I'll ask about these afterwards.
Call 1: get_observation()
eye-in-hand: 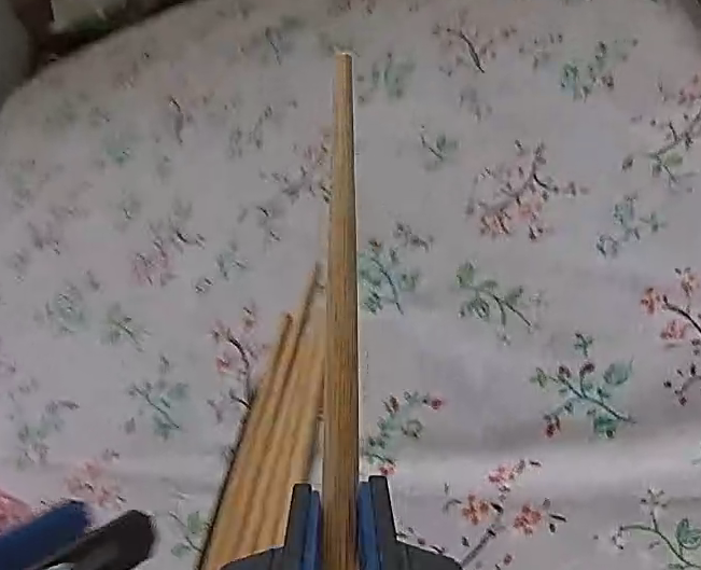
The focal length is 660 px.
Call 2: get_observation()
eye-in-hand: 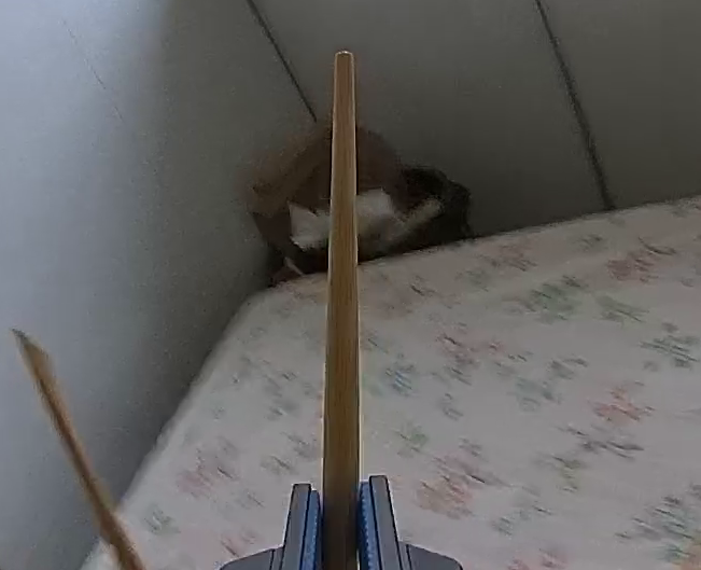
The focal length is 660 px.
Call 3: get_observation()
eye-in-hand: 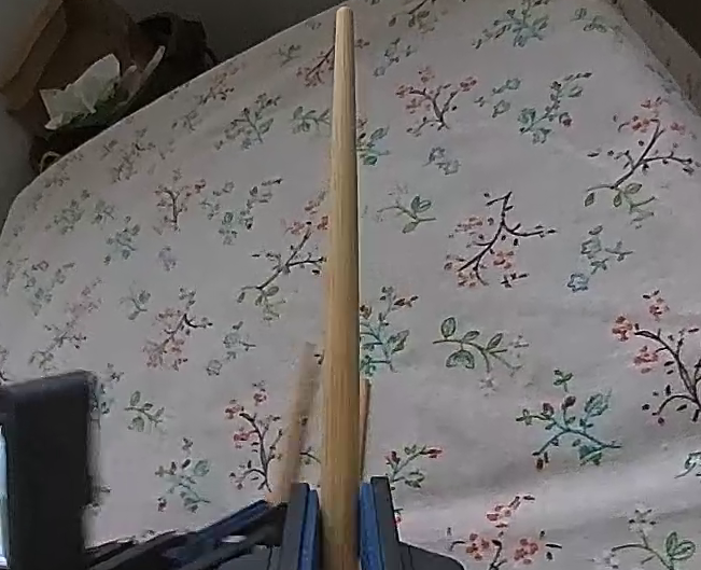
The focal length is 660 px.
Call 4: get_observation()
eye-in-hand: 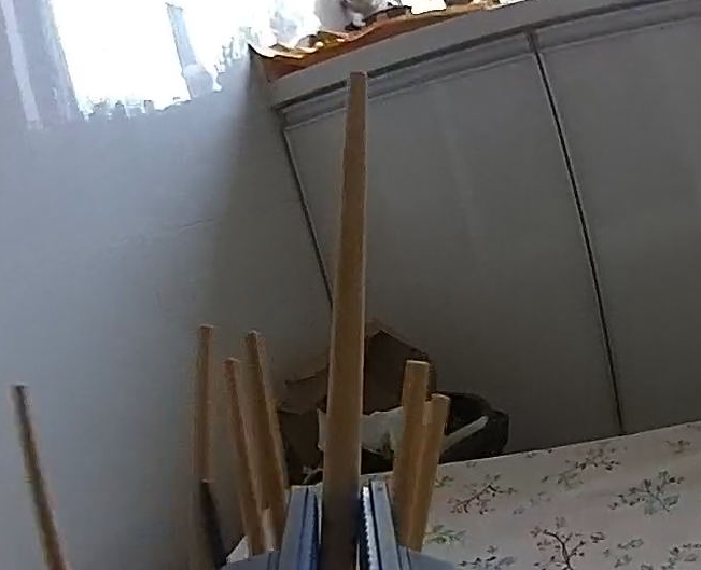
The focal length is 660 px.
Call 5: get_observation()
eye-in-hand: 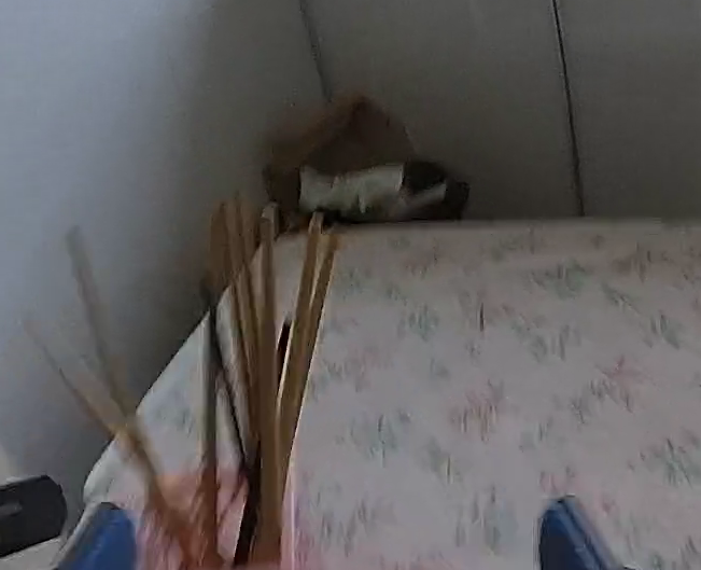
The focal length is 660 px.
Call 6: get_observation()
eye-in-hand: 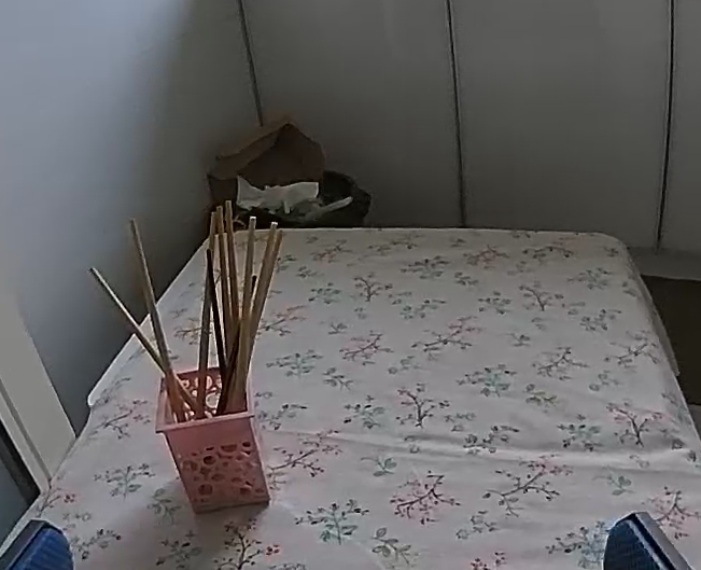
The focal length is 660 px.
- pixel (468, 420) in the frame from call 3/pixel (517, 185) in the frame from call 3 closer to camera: Pixel (468, 420) in the frame from call 3.
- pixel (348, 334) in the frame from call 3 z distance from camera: 13.4 cm.
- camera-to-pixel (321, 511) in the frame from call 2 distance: 11.8 cm.
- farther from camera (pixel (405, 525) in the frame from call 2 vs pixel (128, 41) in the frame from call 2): Pixel (128, 41) in the frame from call 2.
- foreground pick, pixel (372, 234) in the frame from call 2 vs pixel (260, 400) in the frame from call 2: Pixel (260, 400) in the frame from call 2.
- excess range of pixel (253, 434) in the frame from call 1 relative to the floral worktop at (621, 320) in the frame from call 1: 3.8 cm.
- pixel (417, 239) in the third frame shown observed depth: 33.9 cm.
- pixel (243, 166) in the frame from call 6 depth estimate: 114.8 cm.
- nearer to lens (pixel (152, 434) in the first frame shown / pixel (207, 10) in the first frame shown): Pixel (152, 434) in the first frame shown.
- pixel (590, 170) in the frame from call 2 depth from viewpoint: 92.2 cm.
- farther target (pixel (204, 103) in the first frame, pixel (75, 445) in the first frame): Pixel (204, 103) in the first frame.
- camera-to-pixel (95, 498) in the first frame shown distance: 30.1 cm.
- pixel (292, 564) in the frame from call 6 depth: 47.1 cm.
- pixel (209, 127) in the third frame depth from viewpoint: 49.2 cm.
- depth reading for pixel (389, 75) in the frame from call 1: 37.2 cm.
